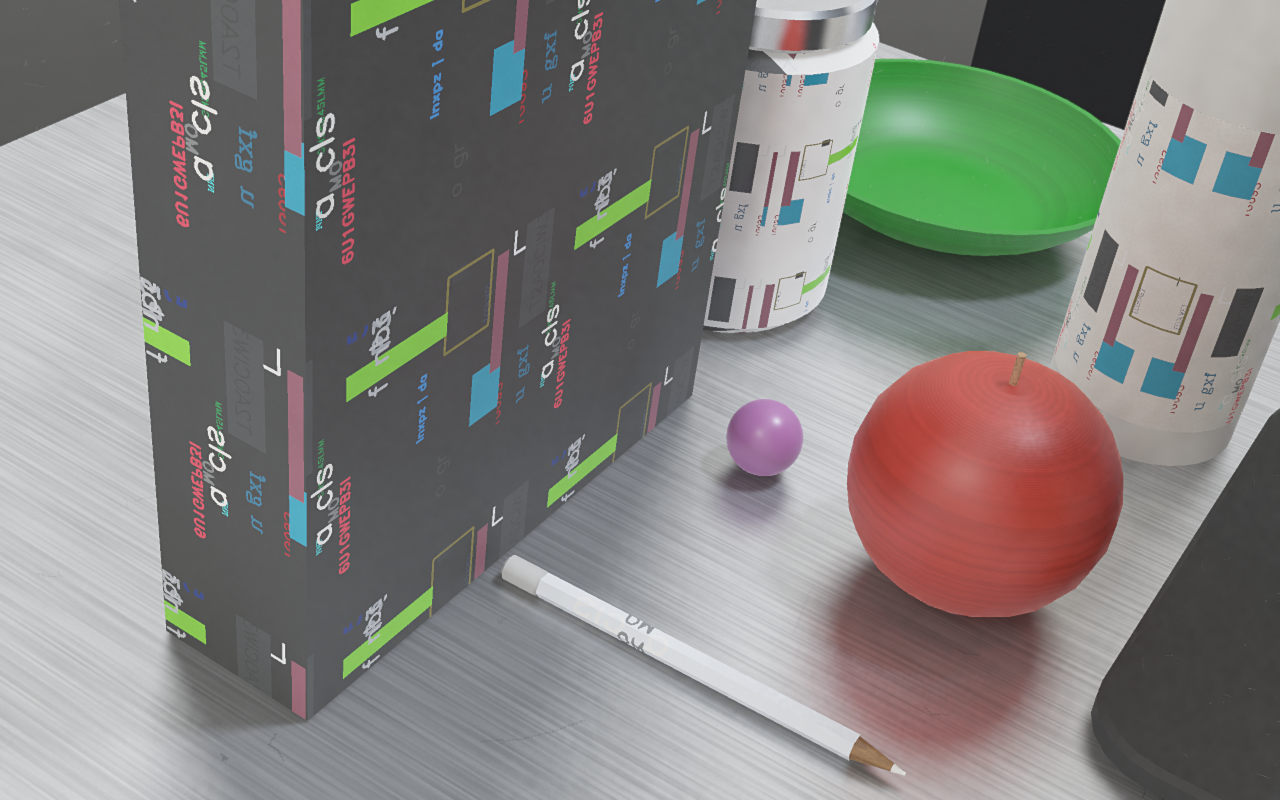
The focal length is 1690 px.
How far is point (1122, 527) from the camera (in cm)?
56.1
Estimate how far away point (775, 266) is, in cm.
60.6
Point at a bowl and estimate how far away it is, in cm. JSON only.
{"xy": [975, 161], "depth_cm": 75.2}
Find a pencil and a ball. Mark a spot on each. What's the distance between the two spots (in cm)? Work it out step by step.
Pencil: at (695, 664), depth ≈ 47.9 cm
Ball: at (764, 437), depth ≈ 54.5 cm
Offset across the image ≈ 6.8 cm
Depth offset = 54.5 − 47.9 = 6.6 cm
Distance = √(offset across the image² + depth offset²) = √(6.8² + 6.6²) = 9.5 cm
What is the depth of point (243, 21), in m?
0.343
